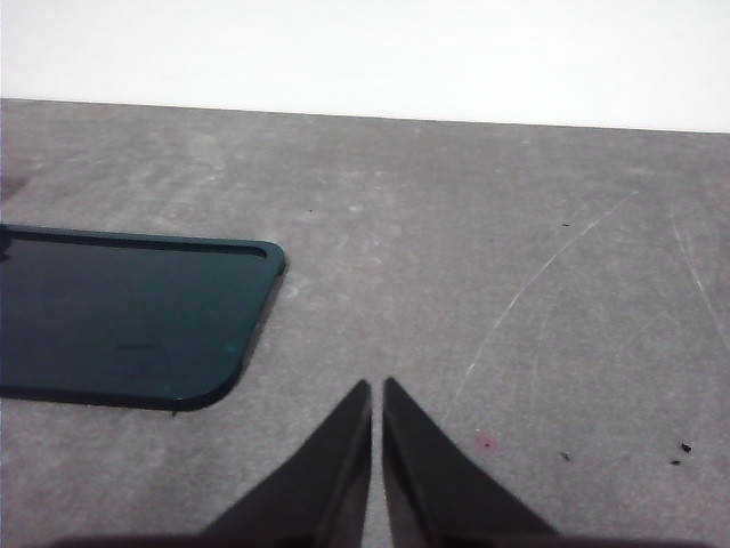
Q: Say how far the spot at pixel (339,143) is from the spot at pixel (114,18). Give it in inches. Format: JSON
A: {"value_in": 13.0}
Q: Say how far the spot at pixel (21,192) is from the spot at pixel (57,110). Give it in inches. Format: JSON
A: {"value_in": 10.5}
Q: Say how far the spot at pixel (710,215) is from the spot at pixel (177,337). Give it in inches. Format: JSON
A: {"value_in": 18.3}
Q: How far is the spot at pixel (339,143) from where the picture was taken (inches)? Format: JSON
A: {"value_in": 24.0}
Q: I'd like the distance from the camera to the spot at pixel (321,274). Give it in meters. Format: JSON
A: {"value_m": 0.374}
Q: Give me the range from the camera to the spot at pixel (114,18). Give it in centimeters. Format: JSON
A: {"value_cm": 64.8}
